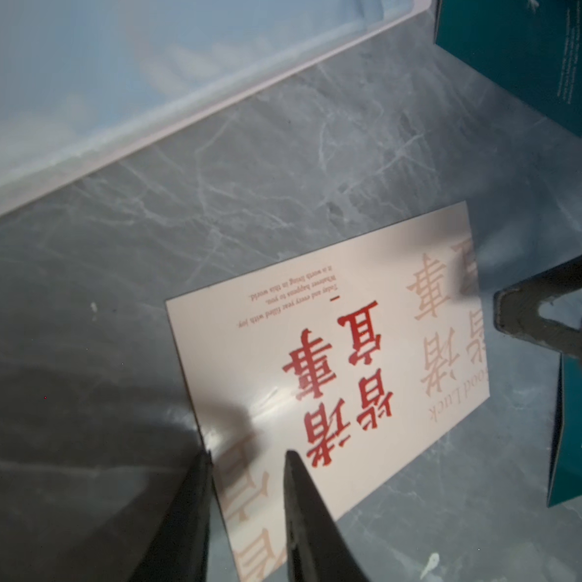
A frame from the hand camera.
### From the camera's view, is the claim 'the dark green card at pixel (524,38) is not right of the cream card at pixel (332,348)' mistaken? Return JSON.
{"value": "yes"}

### If the dark green card at pixel (524,38) must leave the photo by the nearest side, which way does it travel, right or left? Return JSON.
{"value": "right"}

